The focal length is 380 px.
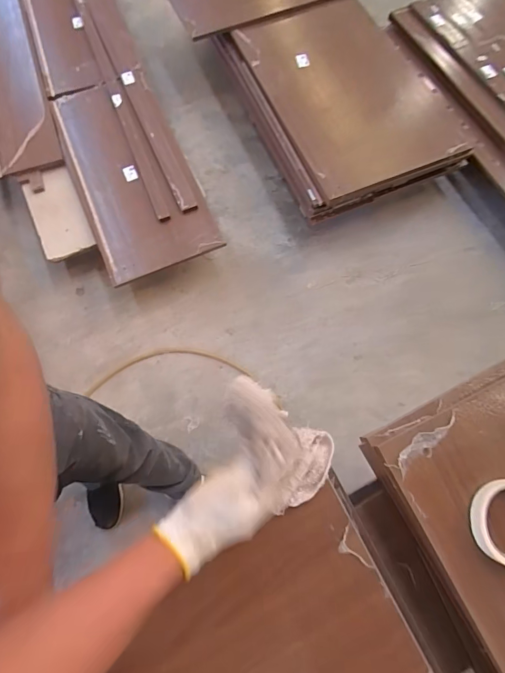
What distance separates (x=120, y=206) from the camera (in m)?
1.274

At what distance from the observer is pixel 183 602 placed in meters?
0.439

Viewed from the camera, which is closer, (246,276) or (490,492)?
(490,492)

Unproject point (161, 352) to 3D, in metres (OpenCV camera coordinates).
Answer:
(-0.308, 0.054, 1.276)

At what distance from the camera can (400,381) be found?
1.216m

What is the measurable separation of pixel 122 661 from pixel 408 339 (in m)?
1.128

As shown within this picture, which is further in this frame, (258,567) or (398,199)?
(398,199)

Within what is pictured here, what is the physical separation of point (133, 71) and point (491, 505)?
5.520 ft

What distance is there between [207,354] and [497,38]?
1.748 m

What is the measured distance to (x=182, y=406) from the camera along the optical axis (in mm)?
1234

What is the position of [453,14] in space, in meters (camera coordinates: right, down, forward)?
(0.838, -1.345, 1.525)

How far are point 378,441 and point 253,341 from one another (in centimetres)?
84.1

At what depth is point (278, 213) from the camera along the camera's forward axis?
1.414 meters

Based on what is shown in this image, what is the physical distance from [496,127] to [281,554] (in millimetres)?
1656

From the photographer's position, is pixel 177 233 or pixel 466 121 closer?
pixel 177 233

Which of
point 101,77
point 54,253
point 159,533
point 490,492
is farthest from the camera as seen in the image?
point 101,77

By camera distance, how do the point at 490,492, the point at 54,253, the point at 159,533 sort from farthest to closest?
the point at 54,253
the point at 490,492
the point at 159,533

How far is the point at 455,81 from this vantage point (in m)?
1.442

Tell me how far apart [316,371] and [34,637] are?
1.072m

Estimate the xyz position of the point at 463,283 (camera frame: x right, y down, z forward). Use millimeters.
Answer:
(757, -190, 1335)

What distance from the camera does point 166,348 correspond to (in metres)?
1.280

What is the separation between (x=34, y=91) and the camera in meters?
1.395

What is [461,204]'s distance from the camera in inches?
56.68
